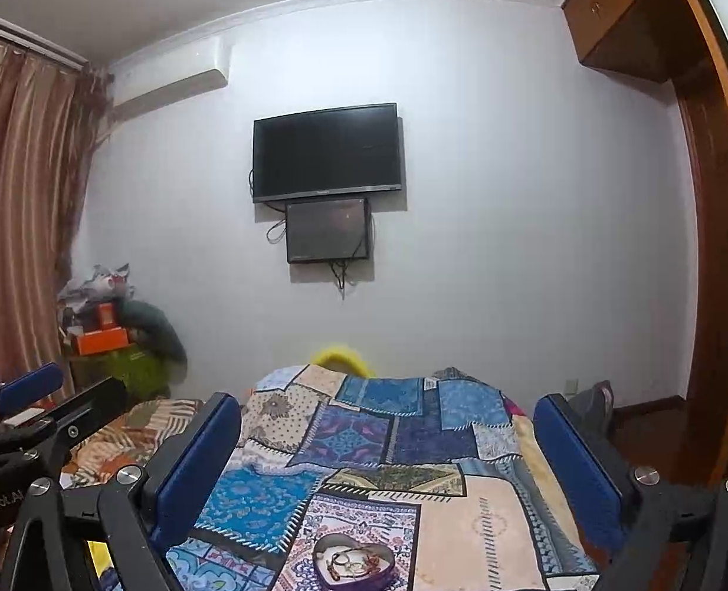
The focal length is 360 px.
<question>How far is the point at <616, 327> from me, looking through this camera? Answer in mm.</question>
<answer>1582 millimeters</answer>
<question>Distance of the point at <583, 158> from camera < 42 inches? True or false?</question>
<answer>false</answer>
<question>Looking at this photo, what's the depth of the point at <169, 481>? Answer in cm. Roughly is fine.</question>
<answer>9 centimeters</answer>
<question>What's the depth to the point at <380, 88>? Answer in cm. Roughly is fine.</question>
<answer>162 centimeters</answer>
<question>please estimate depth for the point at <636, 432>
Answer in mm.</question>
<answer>1458 millimeters</answer>
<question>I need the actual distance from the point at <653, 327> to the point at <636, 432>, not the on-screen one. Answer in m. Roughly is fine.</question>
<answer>0.59 meters</answer>
